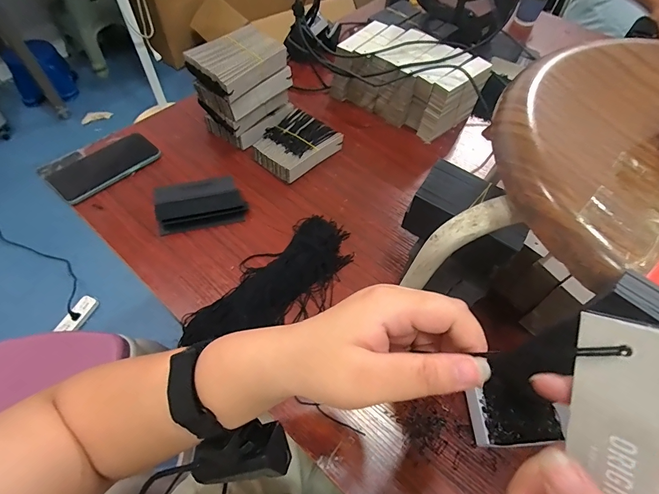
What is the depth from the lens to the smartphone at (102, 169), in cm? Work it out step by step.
Edge pixels: (56, 191), (152, 143)
Physical size across the view: about 17.5 cm
Size in the image = sqrt((152 - 56)^2 + (191 - 143)^2) = 107 px
Focal length: about 360 px
Distance = focal length * physical size / size in the image = 360 * 17.5 / 107 = 58.9 cm
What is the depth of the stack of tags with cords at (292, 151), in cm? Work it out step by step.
Edge pixels: (262, 167), (325, 124)
Physical size across the view: about 13.3 cm
Size in the image = sqrt((325 - 262)^2 + (167 - 124)^2) = 76 px
Distance = focal length * physical size / size in the image = 360 * 13.3 / 76 = 63.0 cm
